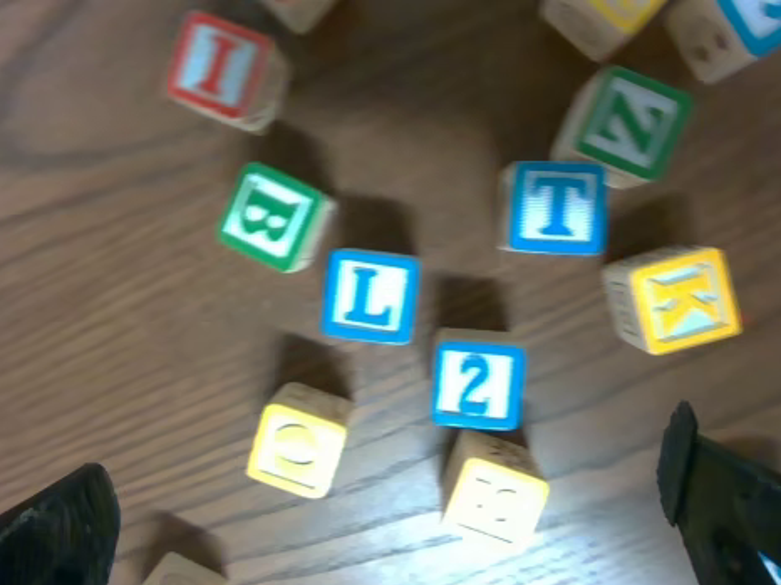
**Question:** Does the right half of the photo contain less or more of the cube at [625, 119] than the left half?
1. less
2. more
**Answer:** 2

**Question:** To correct an aim that landed on the cube at [625, 119] when the green block at [275, 218] was the target, which way in the image should it move, left or right?
1. right
2. left
**Answer:** 2

